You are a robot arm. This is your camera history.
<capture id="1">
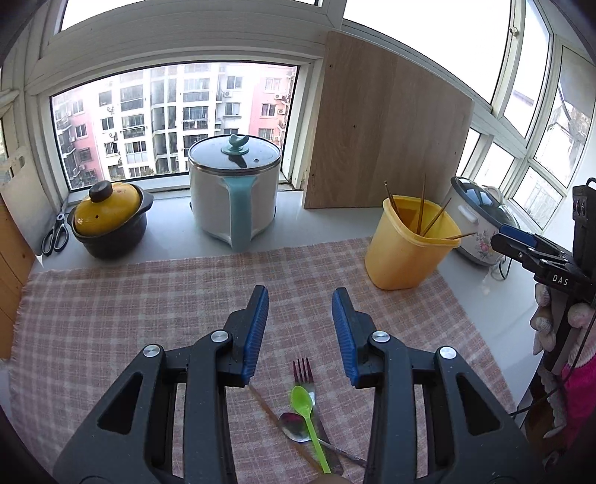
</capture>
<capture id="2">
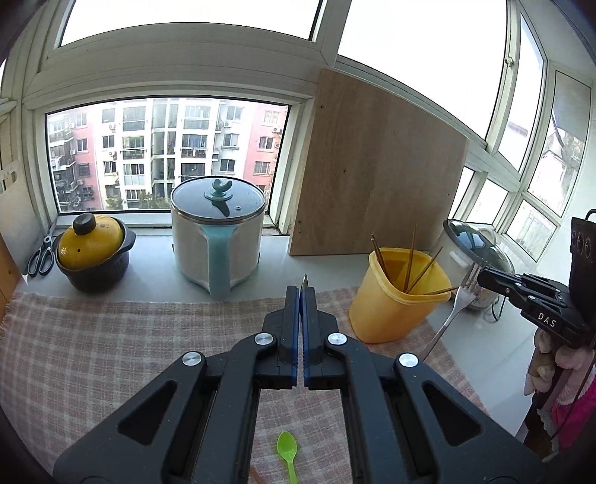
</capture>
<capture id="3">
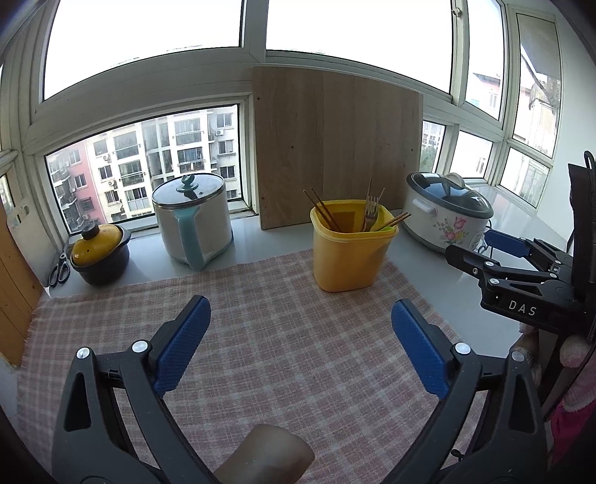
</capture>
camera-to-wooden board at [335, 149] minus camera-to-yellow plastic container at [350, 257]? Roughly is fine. 204 mm
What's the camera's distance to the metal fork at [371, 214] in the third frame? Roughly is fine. 414 mm
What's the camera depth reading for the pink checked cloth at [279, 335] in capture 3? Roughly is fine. 343 mm
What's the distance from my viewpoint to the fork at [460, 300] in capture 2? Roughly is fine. 197 mm
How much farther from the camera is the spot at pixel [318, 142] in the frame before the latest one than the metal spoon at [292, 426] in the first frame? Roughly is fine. 226 mm
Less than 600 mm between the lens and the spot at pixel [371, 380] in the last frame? Yes
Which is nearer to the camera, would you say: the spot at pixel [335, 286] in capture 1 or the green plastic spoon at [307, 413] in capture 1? The green plastic spoon at [307, 413] in capture 1
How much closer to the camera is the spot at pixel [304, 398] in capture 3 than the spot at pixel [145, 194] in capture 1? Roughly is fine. 106 mm
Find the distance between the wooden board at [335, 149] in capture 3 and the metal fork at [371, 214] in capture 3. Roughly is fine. 246 mm
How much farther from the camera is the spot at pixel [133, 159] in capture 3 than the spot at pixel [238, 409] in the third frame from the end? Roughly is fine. 275 mm
